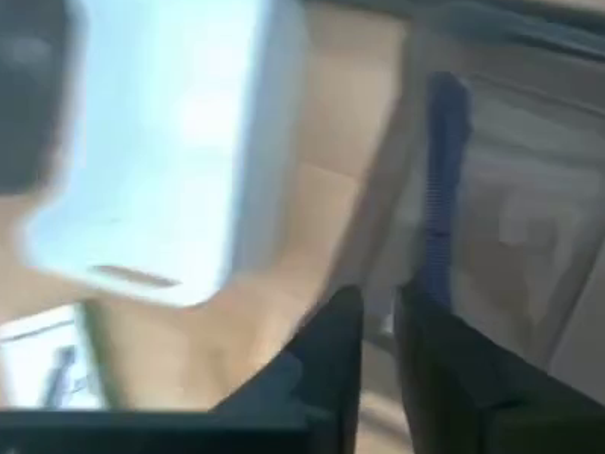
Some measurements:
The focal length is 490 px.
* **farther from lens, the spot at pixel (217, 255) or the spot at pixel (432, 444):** the spot at pixel (217, 255)
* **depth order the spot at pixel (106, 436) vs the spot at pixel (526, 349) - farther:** the spot at pixel (526, 349)
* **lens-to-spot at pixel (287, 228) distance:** 13.1 inches
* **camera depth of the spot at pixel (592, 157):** 10.5 inches
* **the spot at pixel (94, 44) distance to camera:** 12.6 inches
